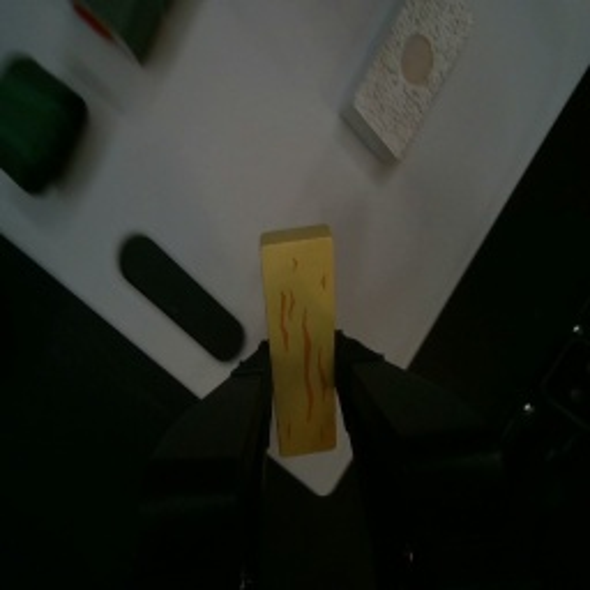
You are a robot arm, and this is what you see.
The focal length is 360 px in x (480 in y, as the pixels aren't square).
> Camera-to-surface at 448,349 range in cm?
The surface at 448,349 sits about 24.8 centimeters away.
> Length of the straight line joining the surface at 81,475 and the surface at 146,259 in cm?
It comes to 10.8 centimeters.
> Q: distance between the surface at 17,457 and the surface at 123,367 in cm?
My estimate is 7.2 centimeters.
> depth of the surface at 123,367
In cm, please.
I'd estimate 20.7 centimeters.
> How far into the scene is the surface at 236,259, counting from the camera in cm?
It's about 20.8 centimeters away.
